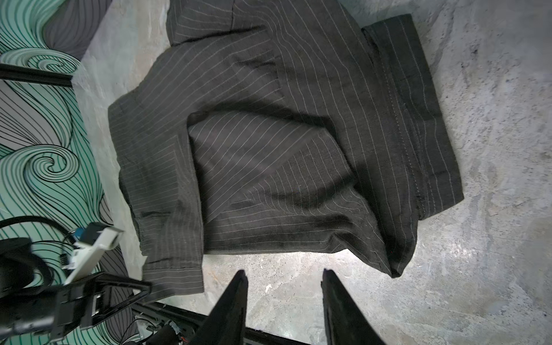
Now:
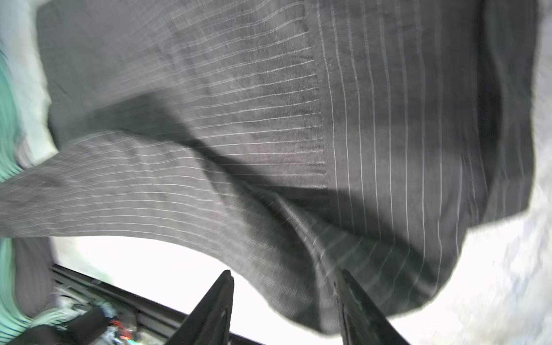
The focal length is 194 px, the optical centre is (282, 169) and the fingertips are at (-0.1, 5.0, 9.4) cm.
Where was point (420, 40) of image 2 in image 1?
[356, 92]
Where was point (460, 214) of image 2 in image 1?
[411, 208]
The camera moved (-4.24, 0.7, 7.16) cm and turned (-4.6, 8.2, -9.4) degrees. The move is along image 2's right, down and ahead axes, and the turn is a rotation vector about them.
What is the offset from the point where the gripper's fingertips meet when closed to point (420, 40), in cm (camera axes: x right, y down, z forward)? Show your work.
In image 1: (356, 92)
Lens distortion: small
With the camera's turn undone = (356, 92) rotated by (4.6, -8.2, 9.4) degrees = (340, 88)
Shift in x = 340 - 420 = -80 px
Pixels from centre = 340 - 282 = 58 px
Depth = (focal length · move right - pixels from centre · move ahead) / shift = (194 · (-4.24) - 58 · 7.16) / (-80) = (-822.56 - 415.28) / (-80) = -1237.84 / (-80) = 15.5 cm
Right of the camera ≈ 11.0 cm
Down from the camera ≈ -9.7 cm
From the fingertips = (right, down, depth) - fingertips = (11.0, -9.7, 15.5) - (-0.1, 5.0, 9.4) = (11.1, -14.7, 6.1) cm
Between the fingers? no
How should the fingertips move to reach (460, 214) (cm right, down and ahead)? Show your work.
In image 1: (411, 208)
Lens distortion: small
With the camera's turn undone = (411, 208) rotated by (4.6, -8.2, 9.4) degrees = (367, 206)
Shift in x = 367 - 460 = -93 px
Pixels from centre = 367 - 282 = 85 px
Depth = (focal length · move right - pixels from centre · move ahead) / shift = (194 · (-4.24) - 85 · 7.16) / (-93) = (-822.56 - 608.6) / (-93) = -1431.16 / (-93) = 15.4 cm
Right of the camera ≈ 14.1 cm
Down from the camera ≈ 3.3 cm
From the fingertips = (right, down, depth) - fingertips = (14.1, 3.3, 15.4) - (-0.1, 5.0, 9.4) = (14.2, -1.7, 6.0) cm
Between the fingers? no
